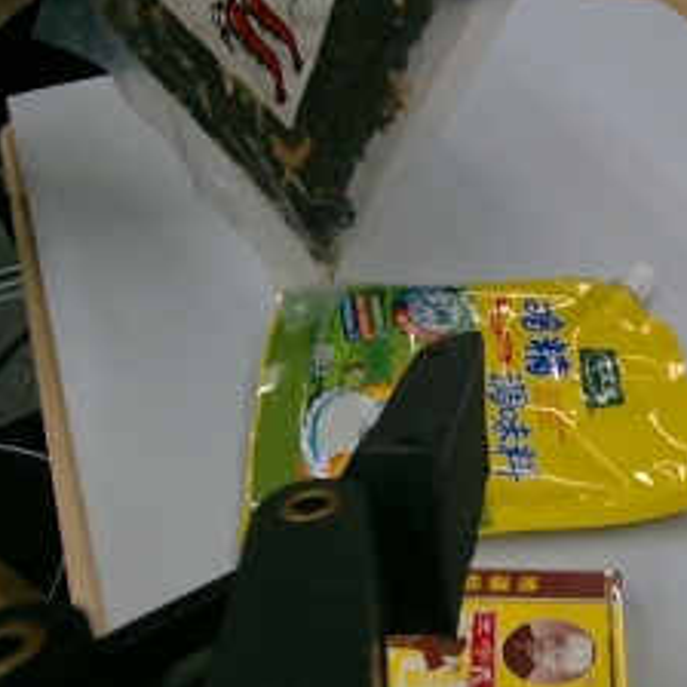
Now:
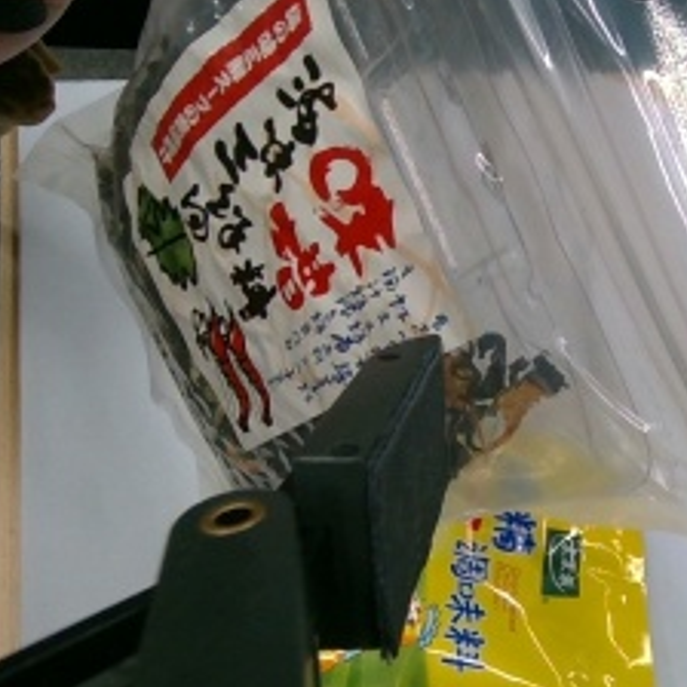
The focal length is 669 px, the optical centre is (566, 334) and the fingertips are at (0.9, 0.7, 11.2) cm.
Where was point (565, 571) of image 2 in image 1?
[606, 384]
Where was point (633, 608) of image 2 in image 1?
[683, 405]
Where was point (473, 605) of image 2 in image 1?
[519, 426]
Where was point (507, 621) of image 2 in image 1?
[556, 435]
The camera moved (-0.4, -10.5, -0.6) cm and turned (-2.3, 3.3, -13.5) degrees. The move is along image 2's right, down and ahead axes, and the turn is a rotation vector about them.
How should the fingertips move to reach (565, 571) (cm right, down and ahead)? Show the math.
In image 1: (606, 384)
Lens distortion: small
Corrected for the turn = (606, 384) rotated by (2.3, -3.3, 13.5) degrees = (558, 361)
Parallax in y = 361 − 571 = -210 px
Pixels from centre = 361 − 334 = 27 px
Depth = (focal length × move down − pixels from centre × move ahead) ÷ parallax = (669 × (-10.5) − 27 × (-0.6)) ÷ (-210) = (-7024.5 − (-16.2)) ÷ (-210) = -7008.3 ÷ (-210) = 33.4 cm
Right of the camera = (x − centre x) × depth ÷ focal length = (565 − 566) × 33.4 ÷ 669 = 0.0 cm
Down from the camera = (y − centre y) × depth ÷ focal length = (571 − 334) × 33.4 ÷ 669 = 11.8 cm
From the fingertips = (right, down, depth) − fingertips = (0.0, 11.8, 33.4) − (0.9, 0.7, 11.2) = (-0.9, 11.1, 22.2) cm
If I closed now, would that point be between the fingertips? no
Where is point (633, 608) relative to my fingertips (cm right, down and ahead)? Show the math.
In image 1: (683, 405)
Lens distortion: small
Corrected for the turn = (683, 405) rotated by (2.3, -3.3, 13.5) degrees = (627, 398)
Parallax in y = 398 − 608 = -210 px
Pixels from centre = 398 − 334 = 64 px
Depth = (focal length × move down − pixels from centre × move ahead) ÷ parallax = (669 × (-10.5) − 64 × (-0.6)) ÷ (-210) = (-7024.5 − (-38.4)) ÷ (-210) = -6986.1 ÷ (-210) = 33.3 cm
Right of the camera = (x − centre x) × depth ÷ focal length = (633 − 566) × 33.3 ÷ 669 = 3.3 cm
Down from the camera = (y − centre y) × depth ÷ focal length = (608 − 334) × 33.3 ÷ 669 = 13.6 cm
From the fingertips = (right, down, depth) − fingertips = (3.3, 13.6, 33.3) − (0.9, 0.7, 11.2) = (2.4, 12.9, 22.1) cm
If I closed now, would that point be between the fingertips? no
